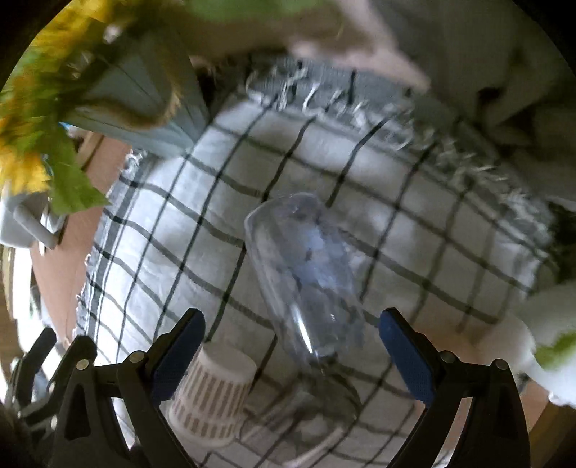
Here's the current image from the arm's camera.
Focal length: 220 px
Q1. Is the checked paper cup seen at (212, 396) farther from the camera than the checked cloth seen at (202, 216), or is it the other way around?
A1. The checked cloth

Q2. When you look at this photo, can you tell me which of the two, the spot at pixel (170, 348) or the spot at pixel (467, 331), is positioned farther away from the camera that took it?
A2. The spot at pixel (467, 331)

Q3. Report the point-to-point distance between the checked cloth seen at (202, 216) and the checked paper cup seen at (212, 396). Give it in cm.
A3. 18.6 cm

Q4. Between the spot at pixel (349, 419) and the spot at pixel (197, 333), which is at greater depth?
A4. The spot at pixel (349, 419)

